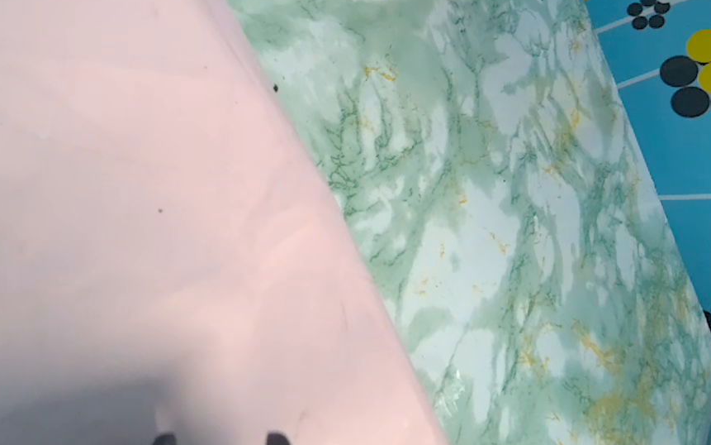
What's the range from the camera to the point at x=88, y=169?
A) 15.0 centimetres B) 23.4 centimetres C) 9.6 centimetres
C)
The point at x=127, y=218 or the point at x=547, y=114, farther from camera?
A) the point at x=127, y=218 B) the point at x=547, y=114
B)
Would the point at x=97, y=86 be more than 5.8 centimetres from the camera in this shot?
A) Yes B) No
A)
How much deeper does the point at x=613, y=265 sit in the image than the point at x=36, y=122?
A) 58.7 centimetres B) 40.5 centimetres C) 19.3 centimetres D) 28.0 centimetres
B)
